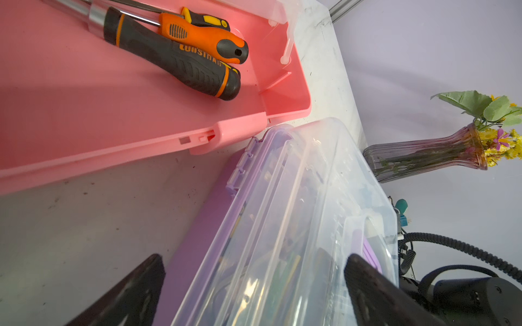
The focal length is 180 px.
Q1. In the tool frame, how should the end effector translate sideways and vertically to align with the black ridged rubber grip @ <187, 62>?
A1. The gripper should go 0.063 m to the left and 0.088 m up.

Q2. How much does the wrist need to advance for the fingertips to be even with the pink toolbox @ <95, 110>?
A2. 0.076 m in the pointing direction.

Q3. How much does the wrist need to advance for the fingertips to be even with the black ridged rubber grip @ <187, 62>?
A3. 0.123 m in the pointing direction.

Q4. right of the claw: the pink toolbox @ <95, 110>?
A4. no

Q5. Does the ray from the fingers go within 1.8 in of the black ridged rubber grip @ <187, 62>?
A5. no

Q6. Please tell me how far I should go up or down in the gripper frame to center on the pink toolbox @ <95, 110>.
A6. For the arm to point straight at the pink toolbox @ <95, 110>, its up/down shift in gripper coordinates is 0.058 m up.

